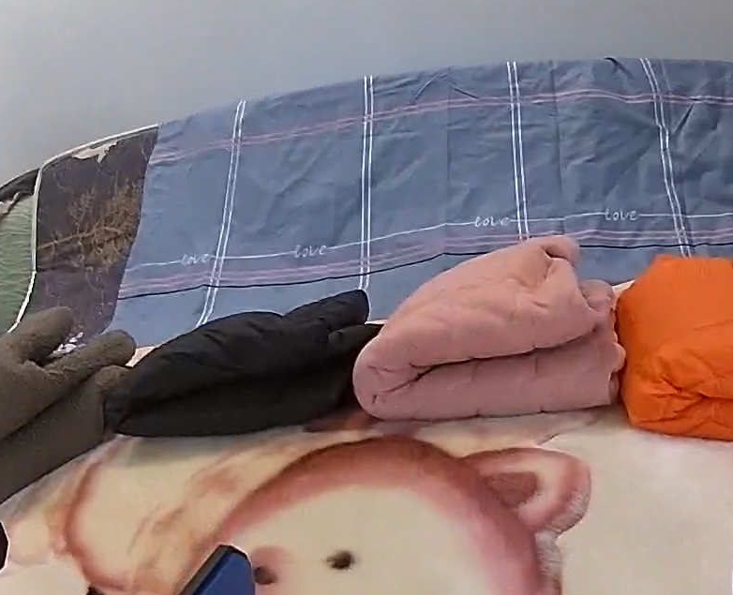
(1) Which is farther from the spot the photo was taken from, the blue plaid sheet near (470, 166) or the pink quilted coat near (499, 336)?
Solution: The blue plaid sheet
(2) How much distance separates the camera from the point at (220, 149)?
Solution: 51.1 in
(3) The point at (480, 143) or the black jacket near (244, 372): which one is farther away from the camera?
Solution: The point at (480, 143)
